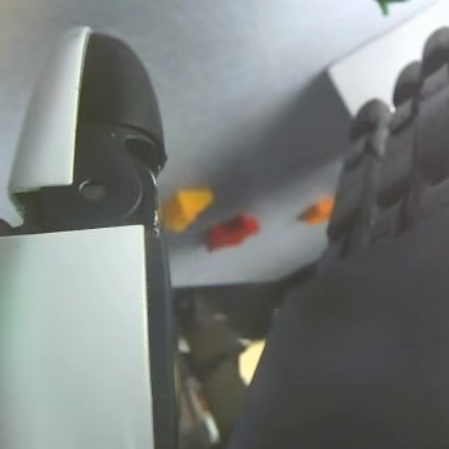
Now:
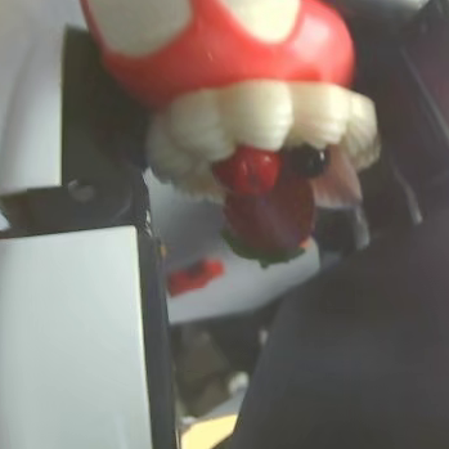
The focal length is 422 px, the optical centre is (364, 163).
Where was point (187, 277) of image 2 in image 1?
[226, 230]
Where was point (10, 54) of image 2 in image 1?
out of view
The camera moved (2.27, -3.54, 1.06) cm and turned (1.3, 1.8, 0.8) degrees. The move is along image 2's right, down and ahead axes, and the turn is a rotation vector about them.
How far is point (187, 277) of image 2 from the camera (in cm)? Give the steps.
Match in image 1: (226, 230)
Lens distortion: small
Without the rotation = (226, 230) rotated by (-1.3, -1.8, -0.8) degrees = (212, 243)
Shift in y = 243 − 277 = -34 px
Pixels from centre = 243 − 163 = 80 px
Depth = (focal length × move down − pixels from centre × move ahead) ÷ shift = (422 × (-3.54) − 80 × 1.06) ÷ (-34) = (-1493.88 − 84.8) ÷ (-34) = -1578.68 ÷ (-34) = 46.4 cm
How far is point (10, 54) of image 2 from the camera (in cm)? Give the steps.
Match in image 1: out of view, so can't triangulate
Estimated depth ≈ 14.8 cm
